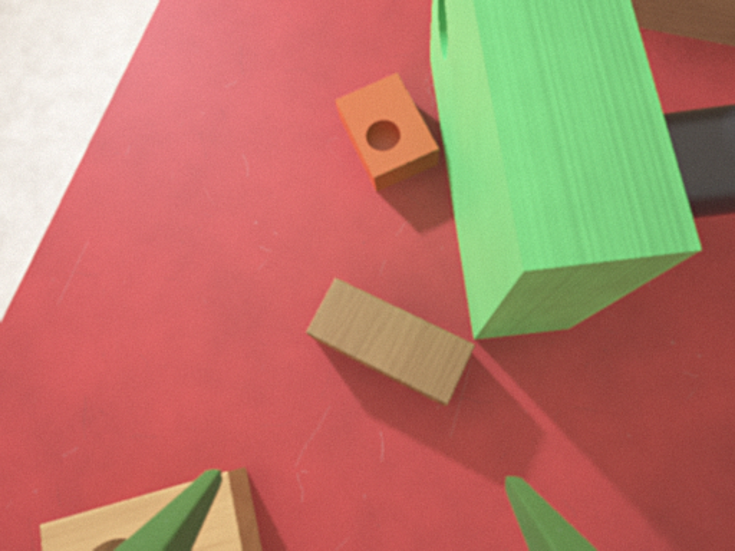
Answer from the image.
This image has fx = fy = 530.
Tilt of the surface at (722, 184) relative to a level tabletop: 47 deg
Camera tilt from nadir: 16 deg
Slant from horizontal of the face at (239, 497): 89 deg
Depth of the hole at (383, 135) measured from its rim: 0.012 m
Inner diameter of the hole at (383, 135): 0.022 m
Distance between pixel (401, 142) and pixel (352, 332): 0.123 m
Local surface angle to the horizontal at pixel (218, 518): 0 deg
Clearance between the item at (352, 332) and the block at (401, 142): 0.068 m
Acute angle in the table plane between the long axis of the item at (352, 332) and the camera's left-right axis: 27 deg
